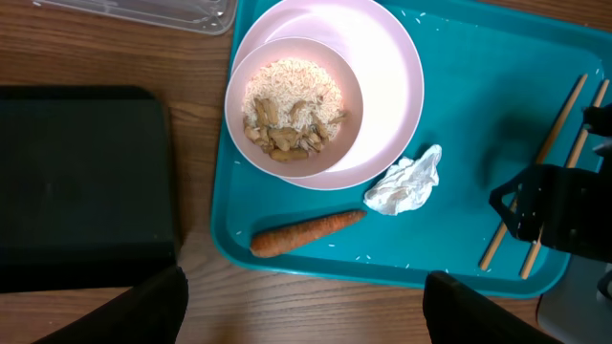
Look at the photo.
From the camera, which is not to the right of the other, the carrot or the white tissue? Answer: the carrot
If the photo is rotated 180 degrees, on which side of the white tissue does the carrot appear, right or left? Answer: right
